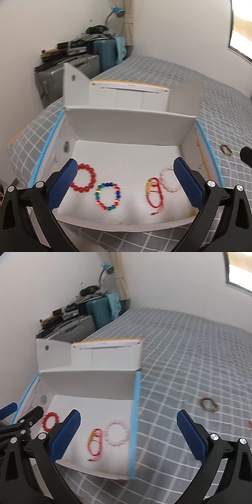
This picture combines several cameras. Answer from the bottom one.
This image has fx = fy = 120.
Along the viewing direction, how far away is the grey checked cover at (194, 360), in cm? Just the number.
48.7
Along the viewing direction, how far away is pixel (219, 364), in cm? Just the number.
44.4
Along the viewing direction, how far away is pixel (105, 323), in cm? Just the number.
96.2
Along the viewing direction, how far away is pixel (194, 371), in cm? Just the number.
42.9
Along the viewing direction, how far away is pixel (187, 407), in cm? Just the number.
31.5
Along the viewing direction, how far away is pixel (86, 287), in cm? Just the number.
88.5
